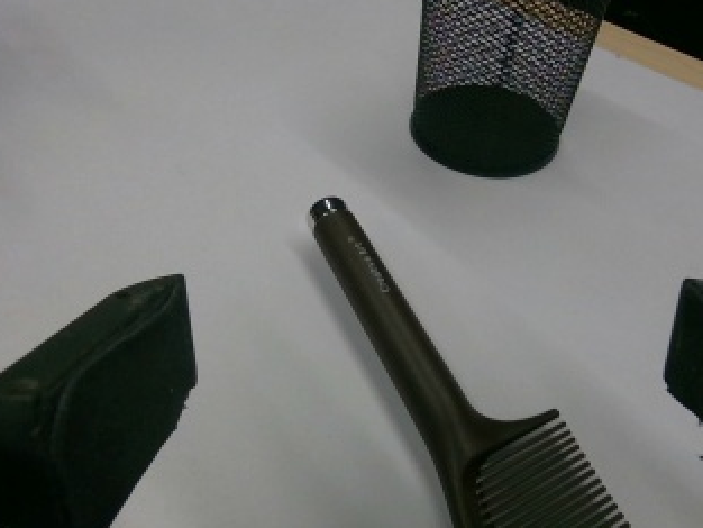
In this image, which is closer: pixel column 457, row 324 or pixel column 477, row 234? Pixel column 457, row 324.
Can you measure pixel column 652, row 19 to pixel column 457, row 468? 1985 mm.
Tell me: pixel column 275, row 335 or pixel column 652, row 19, which is nearer the camera? Pixel column 275, row 335.
